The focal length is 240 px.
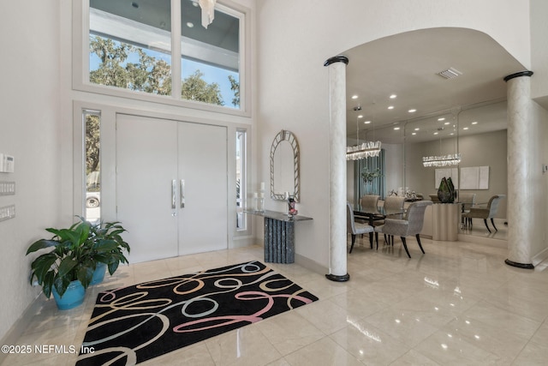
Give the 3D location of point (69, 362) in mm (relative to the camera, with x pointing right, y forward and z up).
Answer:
(-1571, 1846, -1376)

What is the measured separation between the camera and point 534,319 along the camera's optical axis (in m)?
2.35

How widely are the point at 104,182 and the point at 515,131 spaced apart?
21.8 ft

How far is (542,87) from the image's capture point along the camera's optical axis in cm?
367

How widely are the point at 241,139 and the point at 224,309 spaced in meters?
3.58

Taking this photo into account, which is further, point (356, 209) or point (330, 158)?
point (356, 209)

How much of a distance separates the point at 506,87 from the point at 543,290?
353 centimetres

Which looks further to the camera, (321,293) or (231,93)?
(231,93)

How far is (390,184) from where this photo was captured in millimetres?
7008

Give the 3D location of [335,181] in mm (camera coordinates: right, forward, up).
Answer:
(850, 3330, 24)

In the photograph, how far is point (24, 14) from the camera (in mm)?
2436

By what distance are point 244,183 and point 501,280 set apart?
446 cm

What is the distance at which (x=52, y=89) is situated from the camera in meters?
3.26

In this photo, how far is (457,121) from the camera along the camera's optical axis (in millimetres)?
5812

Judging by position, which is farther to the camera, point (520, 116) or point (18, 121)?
point (520, 116)

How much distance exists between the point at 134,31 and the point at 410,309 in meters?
5.94

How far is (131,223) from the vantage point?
4102 mm

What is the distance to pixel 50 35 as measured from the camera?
3.22 metres

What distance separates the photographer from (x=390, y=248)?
5.02 meters

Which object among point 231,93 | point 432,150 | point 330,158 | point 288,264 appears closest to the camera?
point 330,158

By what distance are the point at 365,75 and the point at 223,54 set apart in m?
3.02

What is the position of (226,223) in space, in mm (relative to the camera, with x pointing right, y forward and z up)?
(-996, 5027, -843)

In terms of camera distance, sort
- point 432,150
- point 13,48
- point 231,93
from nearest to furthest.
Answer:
1. point 13,48
2. point 231,93
3. point 432,150
